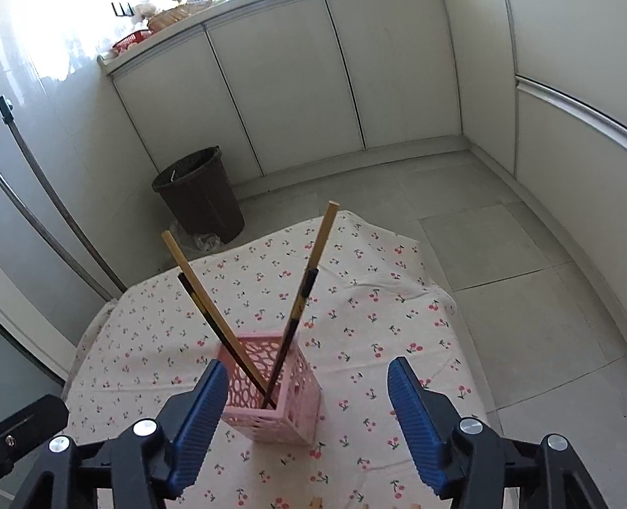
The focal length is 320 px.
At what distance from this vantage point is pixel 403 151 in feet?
3.799

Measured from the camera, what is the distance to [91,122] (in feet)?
2.502

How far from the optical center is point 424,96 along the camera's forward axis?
99.8cm

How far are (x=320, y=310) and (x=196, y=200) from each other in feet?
2.304

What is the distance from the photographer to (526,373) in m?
0.471

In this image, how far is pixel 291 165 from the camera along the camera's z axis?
3.874ft

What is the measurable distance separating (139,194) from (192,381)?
86.6 cm

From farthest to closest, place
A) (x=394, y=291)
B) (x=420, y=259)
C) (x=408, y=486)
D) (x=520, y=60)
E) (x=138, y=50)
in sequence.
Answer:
(x=138, y=50) > (x=520, y=60) > (x=420, y=259) > (x=394, y=291) > (x=408, y=486)

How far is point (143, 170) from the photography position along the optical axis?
1030 mm

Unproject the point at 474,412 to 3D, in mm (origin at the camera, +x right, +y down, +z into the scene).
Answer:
(155, 146, 244)

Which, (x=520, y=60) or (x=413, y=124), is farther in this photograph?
(x=413, y=124)

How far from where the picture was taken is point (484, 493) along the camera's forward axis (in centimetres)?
4.5

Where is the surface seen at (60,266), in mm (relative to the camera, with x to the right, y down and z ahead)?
(-616, 10, 585)

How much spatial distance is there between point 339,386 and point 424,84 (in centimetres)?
106.8

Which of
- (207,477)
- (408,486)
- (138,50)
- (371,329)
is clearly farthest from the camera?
(138,50)

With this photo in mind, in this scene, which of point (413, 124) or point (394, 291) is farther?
point (413, 124)

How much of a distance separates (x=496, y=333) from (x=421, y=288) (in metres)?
0.319

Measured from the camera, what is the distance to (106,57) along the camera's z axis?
31.56 inches

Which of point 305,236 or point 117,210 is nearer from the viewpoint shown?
point 305,236

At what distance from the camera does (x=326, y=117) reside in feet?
3.459

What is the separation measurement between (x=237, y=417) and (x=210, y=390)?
0.160 m

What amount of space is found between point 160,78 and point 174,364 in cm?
99.9

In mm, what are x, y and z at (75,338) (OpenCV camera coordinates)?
(-572, 184, 578)
